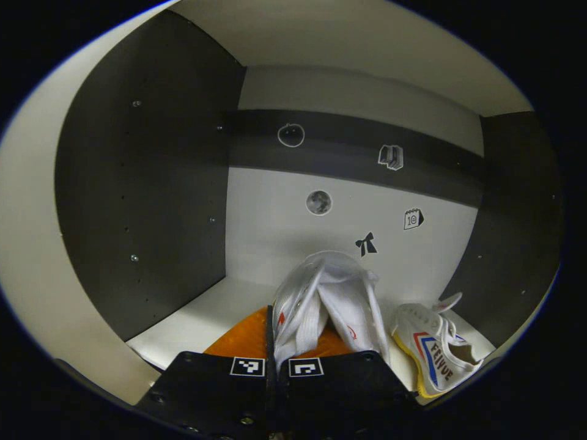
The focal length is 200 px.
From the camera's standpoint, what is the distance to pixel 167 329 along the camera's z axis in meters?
0.16

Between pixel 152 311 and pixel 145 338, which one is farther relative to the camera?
pixel 152 311

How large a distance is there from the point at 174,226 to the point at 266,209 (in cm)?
15.1

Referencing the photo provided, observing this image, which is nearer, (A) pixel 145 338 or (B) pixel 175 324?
(A) pixel 145 338

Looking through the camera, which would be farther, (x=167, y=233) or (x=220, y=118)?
(x=220, y=118)

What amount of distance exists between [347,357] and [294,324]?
1.70 inches

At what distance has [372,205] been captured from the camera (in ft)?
0.92

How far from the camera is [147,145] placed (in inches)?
4.84

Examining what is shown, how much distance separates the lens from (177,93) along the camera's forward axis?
0.13m

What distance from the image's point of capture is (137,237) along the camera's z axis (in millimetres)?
133

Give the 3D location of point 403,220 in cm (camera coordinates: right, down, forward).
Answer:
(17.8, 0.0, 28.2)

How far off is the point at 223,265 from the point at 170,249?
17.4cm

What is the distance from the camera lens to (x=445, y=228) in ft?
0.90

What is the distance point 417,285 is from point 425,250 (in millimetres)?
94

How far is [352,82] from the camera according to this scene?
0.21 metres

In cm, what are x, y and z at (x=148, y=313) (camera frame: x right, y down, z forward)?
(-15.7, 11.7, 14.6)

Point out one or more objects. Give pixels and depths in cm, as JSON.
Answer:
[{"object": "shoe", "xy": [328, 300], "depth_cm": 11.3}]

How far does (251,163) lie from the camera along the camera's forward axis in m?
0.29
